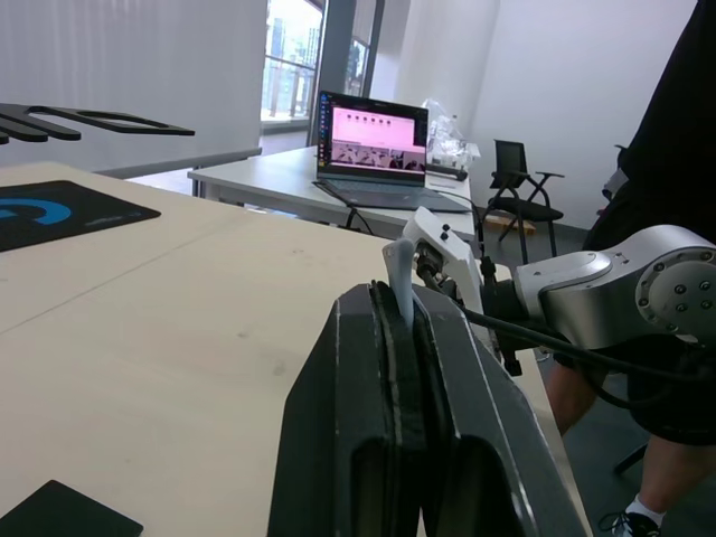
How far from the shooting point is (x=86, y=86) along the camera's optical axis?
0.965m

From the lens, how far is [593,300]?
0.267 m

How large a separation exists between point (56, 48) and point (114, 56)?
160mm

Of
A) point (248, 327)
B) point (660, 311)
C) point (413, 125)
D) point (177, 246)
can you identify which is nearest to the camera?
point (660, 311)

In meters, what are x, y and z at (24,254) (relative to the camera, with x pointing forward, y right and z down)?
(0.418, -0.317, -0.016)

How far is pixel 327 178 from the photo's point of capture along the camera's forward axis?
1.297 meters

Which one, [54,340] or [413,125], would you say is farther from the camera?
[413,125]

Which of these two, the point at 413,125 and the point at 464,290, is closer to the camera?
the point at 464,290

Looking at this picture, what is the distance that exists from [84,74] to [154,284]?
0.816m

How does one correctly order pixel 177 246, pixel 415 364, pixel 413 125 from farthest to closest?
pixel 413 125
pixel 177 246
pixel 415 364

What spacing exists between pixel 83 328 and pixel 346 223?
2.536 feet

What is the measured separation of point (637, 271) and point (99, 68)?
1.148m

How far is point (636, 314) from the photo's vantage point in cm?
26.3

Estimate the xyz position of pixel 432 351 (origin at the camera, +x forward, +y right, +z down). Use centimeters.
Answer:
(6.6, 1.2, 1.2)

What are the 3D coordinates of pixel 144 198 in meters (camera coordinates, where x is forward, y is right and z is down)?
(0.662, -0.316, -0.111)

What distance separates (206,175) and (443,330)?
43.53 inches

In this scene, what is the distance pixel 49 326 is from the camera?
319 mm

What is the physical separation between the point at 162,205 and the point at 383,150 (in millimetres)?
883

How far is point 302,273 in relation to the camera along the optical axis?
0.491m

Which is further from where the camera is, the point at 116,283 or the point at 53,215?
the point at 53,215

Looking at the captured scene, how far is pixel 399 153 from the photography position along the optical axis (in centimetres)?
142.7

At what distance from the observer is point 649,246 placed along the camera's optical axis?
26.5 centimetres

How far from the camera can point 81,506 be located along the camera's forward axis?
19.3 cm
